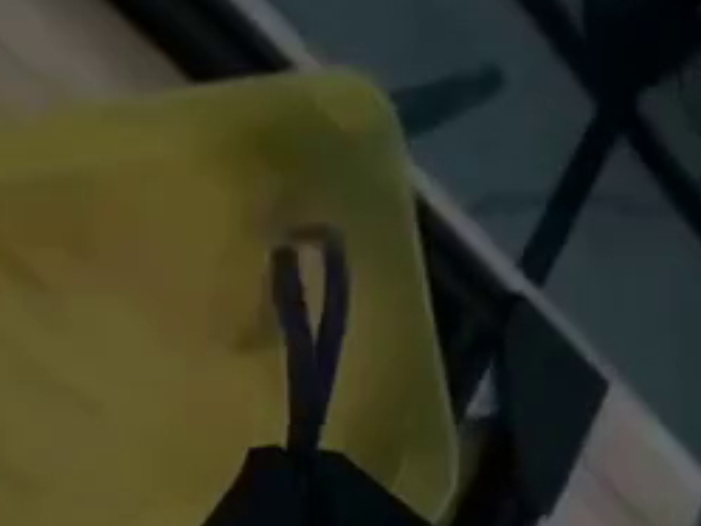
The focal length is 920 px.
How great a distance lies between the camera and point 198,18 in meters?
0.277

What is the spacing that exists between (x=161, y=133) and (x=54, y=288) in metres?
0.053

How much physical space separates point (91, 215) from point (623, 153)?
1604 mm

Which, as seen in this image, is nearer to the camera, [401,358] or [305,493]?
[305,493]

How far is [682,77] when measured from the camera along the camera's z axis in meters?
1.866

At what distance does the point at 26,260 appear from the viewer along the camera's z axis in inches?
9.62

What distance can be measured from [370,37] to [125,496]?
4.023ft

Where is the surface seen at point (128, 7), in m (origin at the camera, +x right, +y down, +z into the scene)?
(-0.067, -0.077, 0.273)

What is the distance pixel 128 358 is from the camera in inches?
10.27

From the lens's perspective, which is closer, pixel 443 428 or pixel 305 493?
pixel 305 493

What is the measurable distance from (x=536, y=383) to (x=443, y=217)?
71 millimetres

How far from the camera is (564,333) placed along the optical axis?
359 millimetres

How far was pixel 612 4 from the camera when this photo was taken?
1739 millimetres

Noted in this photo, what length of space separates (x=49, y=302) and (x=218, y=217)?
5.6 centimetres

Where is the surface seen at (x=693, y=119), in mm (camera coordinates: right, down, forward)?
(642, -269, 1879)

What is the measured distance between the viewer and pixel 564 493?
1.260 feet

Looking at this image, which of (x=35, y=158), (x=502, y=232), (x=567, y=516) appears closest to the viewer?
(x=35, y=158)

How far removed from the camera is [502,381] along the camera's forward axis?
33.9cm

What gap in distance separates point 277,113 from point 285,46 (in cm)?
4.9

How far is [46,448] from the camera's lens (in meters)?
0.246

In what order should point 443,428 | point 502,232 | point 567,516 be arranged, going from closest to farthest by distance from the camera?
point 443,428, point 567,516, point 502,232

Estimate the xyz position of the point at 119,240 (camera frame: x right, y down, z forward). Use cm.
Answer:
(-6.7, -0.7, 25.8)

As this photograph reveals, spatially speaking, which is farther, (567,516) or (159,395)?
(567,516)
